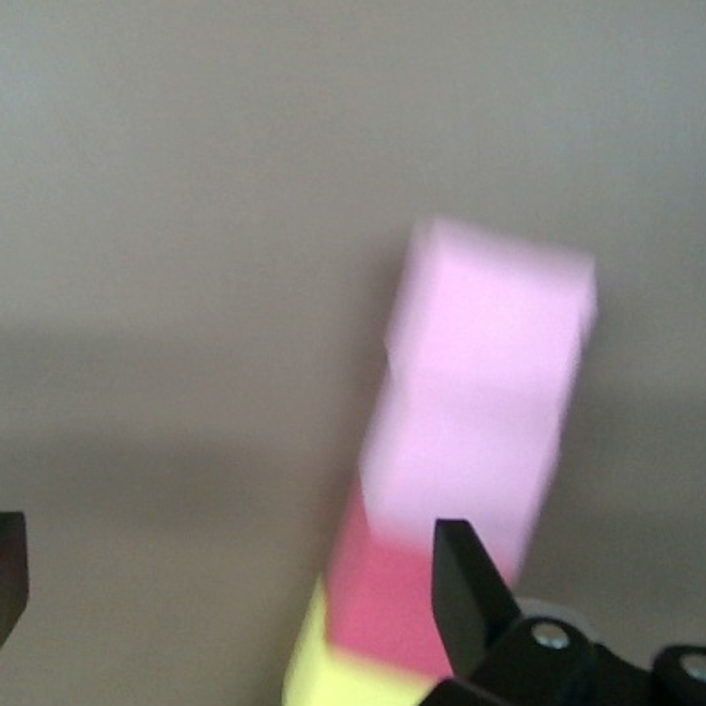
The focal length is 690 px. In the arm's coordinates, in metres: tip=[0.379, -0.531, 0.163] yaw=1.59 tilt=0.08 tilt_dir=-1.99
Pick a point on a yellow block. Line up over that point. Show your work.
Yellow block: pixel (327, 680)
Where the gripper would land: (278, 400)
Offset right in the image ≈ 0.022 m
Offset up in the image ≈ -0.106 m
Image right, in the arm's axes = (cos(yaw), sin(yaw)) = (cos(1.59), sin(1.59)) = (-0.019, 1.000)
Image up, in the arm's axes = (-sin(yaw), cos(yaw)) = (-1.000, -0.019)
Move = offset right · image right + offset up · image up = 0.022 · (-0.019, 1.000) + (-0.106) · (-1.000, -0.019) = (0.106, 0.024) m
Goal = tip + move = (0.379, -0.531) + (0.106, 0.024) = (0.485, -0.507) m
Length of the move = √(0.106² + 0.024²) = 0.109 m
Lined up to begin with (within 0.02 m)? 0.109 ≥ 0.02, so no
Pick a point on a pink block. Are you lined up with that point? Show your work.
Pink block: pixel (492, 309)
Where the gripper would land: (278, 400)
Offset right in the image ≈ 0.087 m
Offset up in the image ≈ 0.047 m
Image right, in the arm's axes = (cos(yaw), sin(yaw)) = (cos(1.59), sin(1.59)) = (-0.019, 1.000)
Image up, in the arm's axes = (-sin(yaw), cos(yaw)) = (-1.000, -0.019)
Move = offset right · image right + offset up · image up = 0.087 · (-0.019, 1.000) + 0.047 · (-1.000, -0.019) = (-0.049, 0.086) m
Goal = tip + move = (0.379, -0.531) + (-0.049, 0.086) = (0.330, -0.445) m
Length of the move = √((-0.049)² + 0.086²) = 0.099 m
Lined up (within 0.02 m)? 0.099 ≥ 0.02, so no
